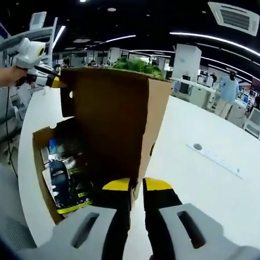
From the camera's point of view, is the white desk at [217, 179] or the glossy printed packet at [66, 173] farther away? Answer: the white desk
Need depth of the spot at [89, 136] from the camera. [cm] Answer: 27.2 centimetres
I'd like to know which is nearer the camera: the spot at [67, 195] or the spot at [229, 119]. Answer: the spot at [67, 195]
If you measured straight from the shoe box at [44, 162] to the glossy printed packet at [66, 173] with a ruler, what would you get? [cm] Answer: 11.7 centimetres
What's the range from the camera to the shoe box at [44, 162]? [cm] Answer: 24.1 centimetres
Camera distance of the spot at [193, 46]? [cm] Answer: 357.9 centimetres
